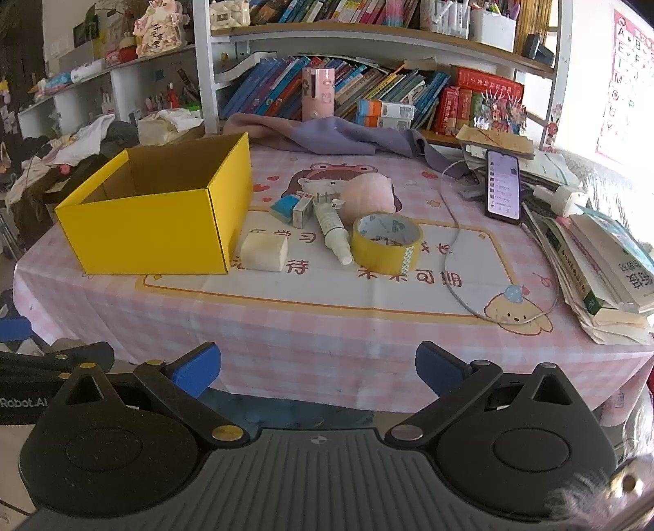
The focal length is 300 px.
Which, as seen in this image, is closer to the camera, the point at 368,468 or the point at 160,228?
the point at 368,468

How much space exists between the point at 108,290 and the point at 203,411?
37.7cm

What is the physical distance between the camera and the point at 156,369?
0.082 meters

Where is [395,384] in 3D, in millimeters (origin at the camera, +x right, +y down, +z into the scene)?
(95, 135, 344)

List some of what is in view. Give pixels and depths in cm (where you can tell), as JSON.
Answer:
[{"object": "pink plush ball", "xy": [369, 195], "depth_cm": 39.1}, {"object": "pale block", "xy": [264, 252], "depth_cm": 35.9}, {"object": "white cable", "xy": [446, 257]}, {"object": "white tube", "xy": [332, 226], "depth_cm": 38.9}, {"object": "phone", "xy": [503, 188], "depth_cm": 48.6}, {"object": "small white carton", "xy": [302, 212], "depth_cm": 42.4}]

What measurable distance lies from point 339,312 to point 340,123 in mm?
515

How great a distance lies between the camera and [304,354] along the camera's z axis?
0.325 metres

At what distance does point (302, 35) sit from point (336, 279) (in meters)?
0.711

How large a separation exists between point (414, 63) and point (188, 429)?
929mm

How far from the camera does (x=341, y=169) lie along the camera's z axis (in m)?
0.608

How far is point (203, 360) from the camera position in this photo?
0.112 metres

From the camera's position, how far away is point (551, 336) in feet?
0.941

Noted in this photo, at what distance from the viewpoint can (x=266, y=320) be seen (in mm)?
315

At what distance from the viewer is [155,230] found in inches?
12.48

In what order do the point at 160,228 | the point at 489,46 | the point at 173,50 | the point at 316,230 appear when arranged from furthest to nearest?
1. the point at 173,50
2. the point at 489,46
3. the point at 316,230
4. the point at 160,228

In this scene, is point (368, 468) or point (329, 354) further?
point (329, 354)

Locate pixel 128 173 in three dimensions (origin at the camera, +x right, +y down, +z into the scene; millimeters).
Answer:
(-343, -180, 458)

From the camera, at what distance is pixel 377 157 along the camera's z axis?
669 mm
